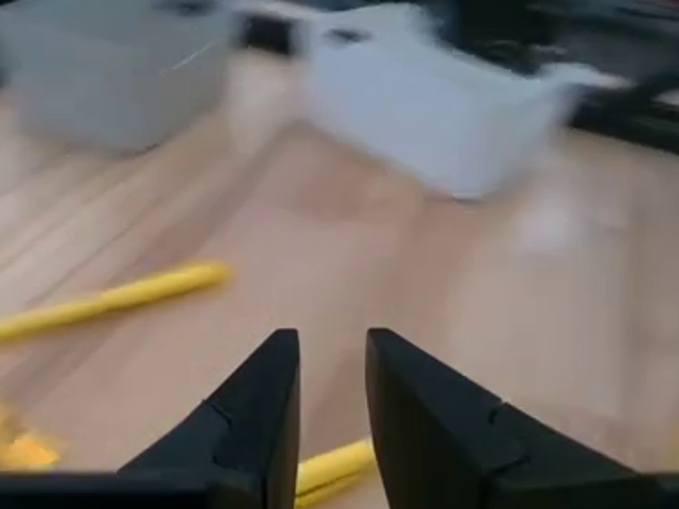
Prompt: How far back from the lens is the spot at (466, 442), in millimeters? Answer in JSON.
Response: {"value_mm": 66}

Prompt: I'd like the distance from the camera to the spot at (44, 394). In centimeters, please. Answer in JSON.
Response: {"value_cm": 26.0}

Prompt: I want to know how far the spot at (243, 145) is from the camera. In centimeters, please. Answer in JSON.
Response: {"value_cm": 48.1}

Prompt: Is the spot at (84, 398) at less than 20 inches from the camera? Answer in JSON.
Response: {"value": true}

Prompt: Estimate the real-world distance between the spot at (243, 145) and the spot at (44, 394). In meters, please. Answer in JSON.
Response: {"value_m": 0.275}

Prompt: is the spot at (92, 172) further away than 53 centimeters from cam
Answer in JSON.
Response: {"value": false}

